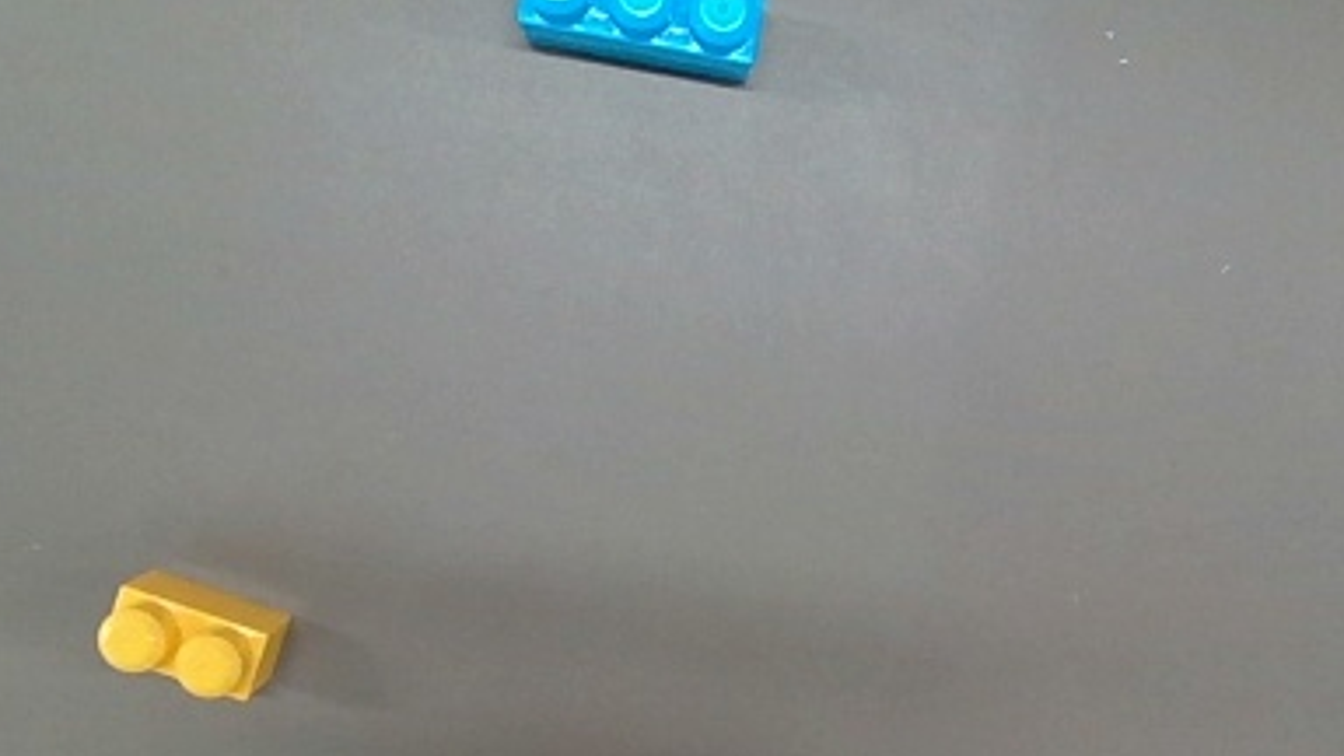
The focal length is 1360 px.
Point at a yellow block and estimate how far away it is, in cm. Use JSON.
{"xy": [180, 628], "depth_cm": 55.1}
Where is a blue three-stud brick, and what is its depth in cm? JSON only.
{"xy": [593, 5], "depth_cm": 52.8}
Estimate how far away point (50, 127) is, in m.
0.556
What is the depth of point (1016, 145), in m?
0.588
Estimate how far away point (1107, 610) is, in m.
0.622
